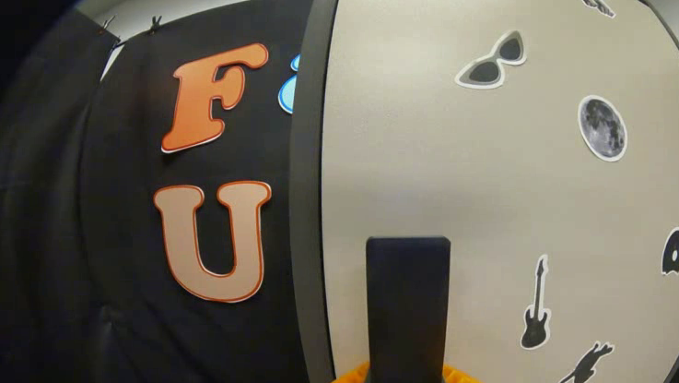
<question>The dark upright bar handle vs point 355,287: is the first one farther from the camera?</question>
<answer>No</answer>
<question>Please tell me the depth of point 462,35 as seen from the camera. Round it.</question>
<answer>13 cm</answer>
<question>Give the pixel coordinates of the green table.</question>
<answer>I can't spot any green table.</answer>
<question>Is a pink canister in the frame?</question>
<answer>No</answer>
